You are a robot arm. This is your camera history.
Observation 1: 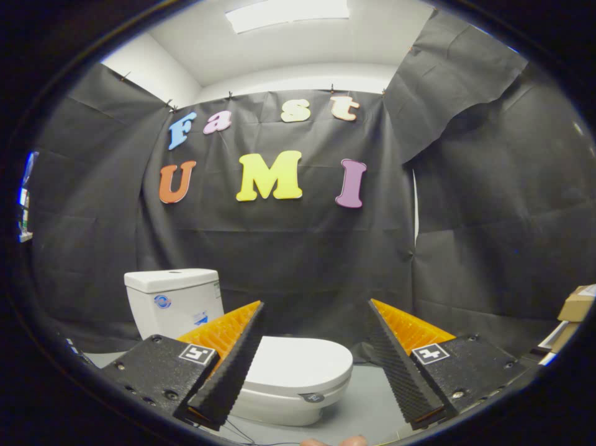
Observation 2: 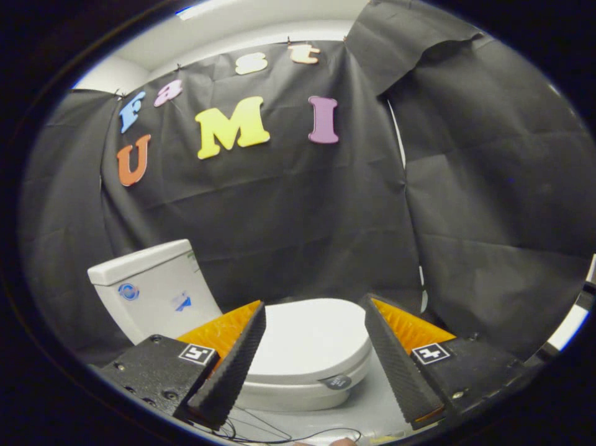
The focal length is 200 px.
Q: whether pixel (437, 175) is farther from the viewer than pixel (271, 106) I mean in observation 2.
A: Nope
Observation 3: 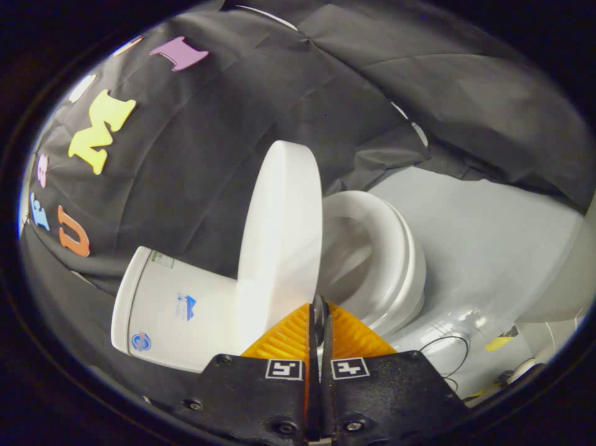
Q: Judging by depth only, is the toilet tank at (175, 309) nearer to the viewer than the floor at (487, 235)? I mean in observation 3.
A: Yep
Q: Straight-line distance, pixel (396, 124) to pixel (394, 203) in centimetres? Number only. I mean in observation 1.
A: 59.1
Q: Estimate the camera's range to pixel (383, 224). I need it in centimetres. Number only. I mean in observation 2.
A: 94.8
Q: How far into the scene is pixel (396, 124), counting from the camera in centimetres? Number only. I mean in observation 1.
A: 98.5
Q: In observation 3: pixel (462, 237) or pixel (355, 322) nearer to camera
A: pixel (355, 322)
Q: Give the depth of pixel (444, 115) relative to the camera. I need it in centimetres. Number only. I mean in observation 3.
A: 39.4
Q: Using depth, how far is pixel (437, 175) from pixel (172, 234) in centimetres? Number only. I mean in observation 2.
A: 133.7
